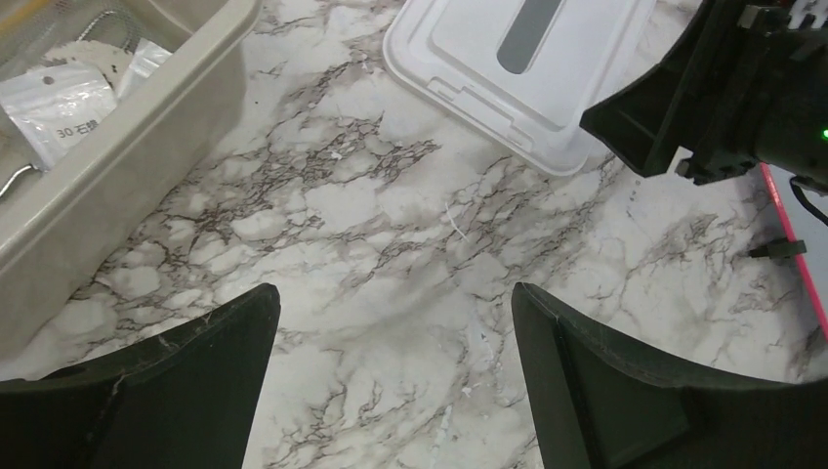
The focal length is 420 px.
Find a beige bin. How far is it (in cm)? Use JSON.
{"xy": [70, 215], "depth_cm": 19.0}
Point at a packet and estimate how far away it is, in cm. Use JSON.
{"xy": [150, 56], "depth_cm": 30.3}
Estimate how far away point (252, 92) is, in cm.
34.1
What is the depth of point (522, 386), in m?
0.362
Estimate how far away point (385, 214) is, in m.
0.354
